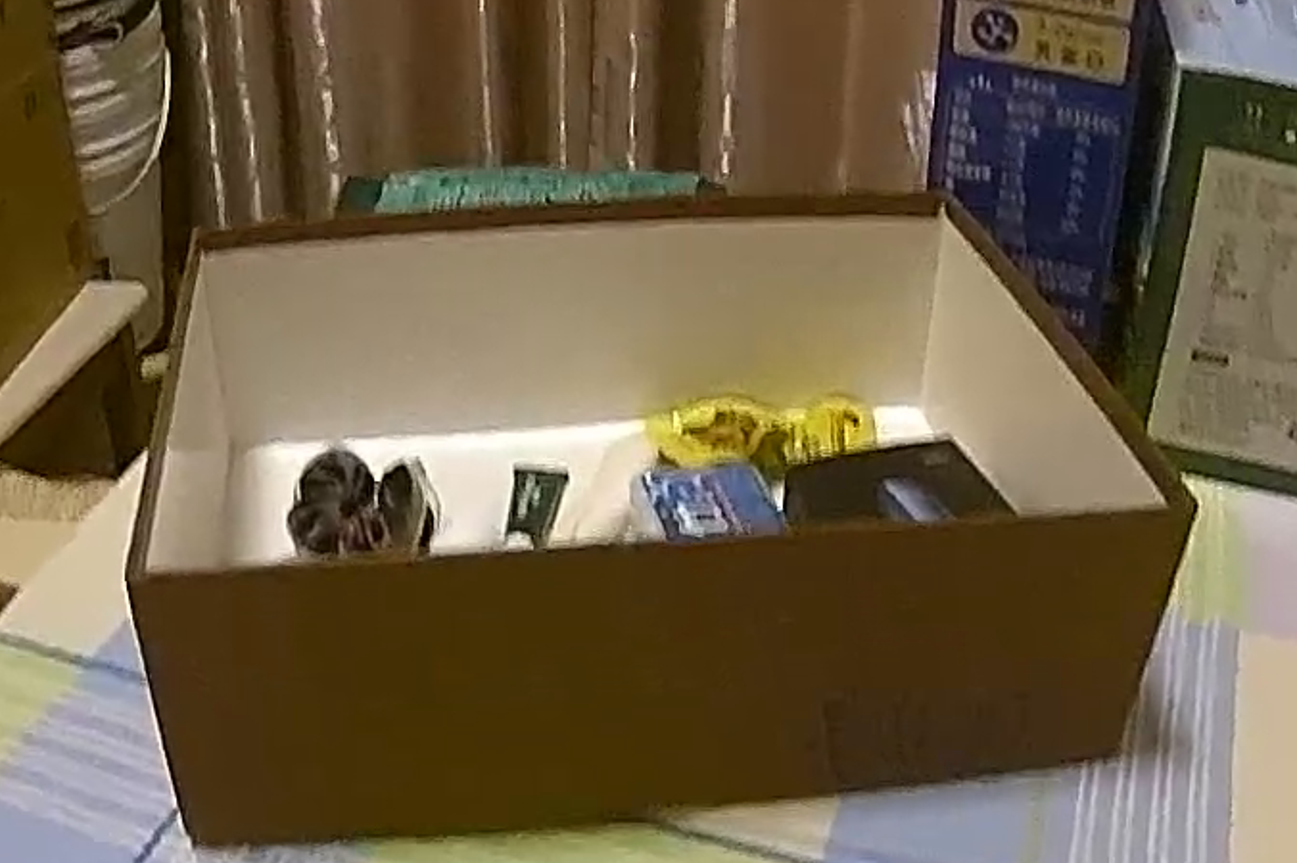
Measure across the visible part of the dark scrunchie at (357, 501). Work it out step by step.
Real span ≈ 5.6 cm
Edges: (292, 503), (432, 503)
Span in pixels = 432 - 292 = 140 px
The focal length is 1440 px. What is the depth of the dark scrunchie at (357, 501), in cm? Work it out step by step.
Depth = focal length · real span / span in pixels = 1440 · 5.6 / 140 = 57.6 cm
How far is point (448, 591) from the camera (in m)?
0.407
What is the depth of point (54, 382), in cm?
139.1
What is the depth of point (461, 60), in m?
1.635
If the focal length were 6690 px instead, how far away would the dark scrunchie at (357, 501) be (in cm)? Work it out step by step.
Depth = focal length · real span / span in pixels = 6690 · 5.6 / 140 = 267.6 cm
